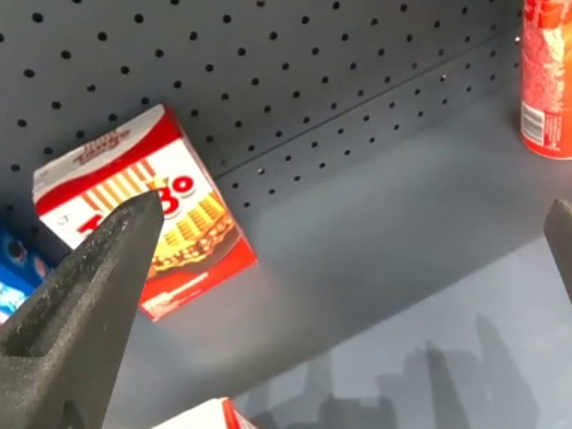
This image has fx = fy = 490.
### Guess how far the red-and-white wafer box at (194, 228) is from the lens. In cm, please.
33.0 centimeters.

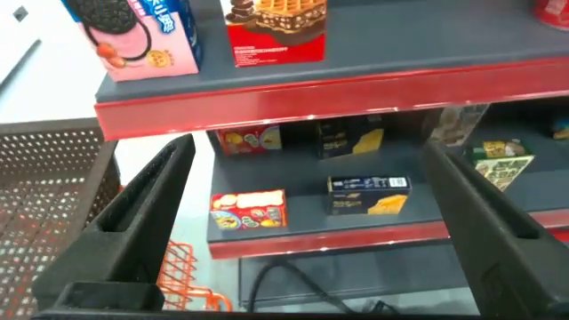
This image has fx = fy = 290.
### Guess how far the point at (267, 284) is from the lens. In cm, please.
90.4 centimeters.

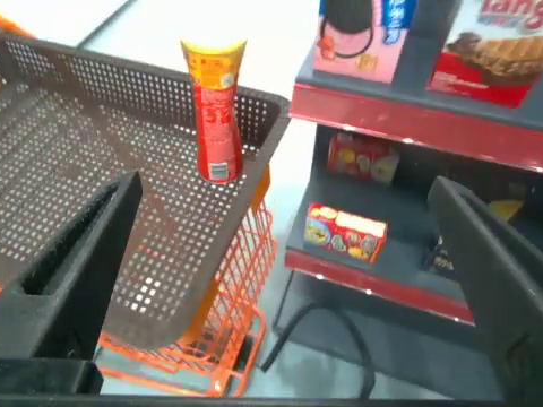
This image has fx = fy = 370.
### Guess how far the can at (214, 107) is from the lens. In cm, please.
39.6 centimeters.

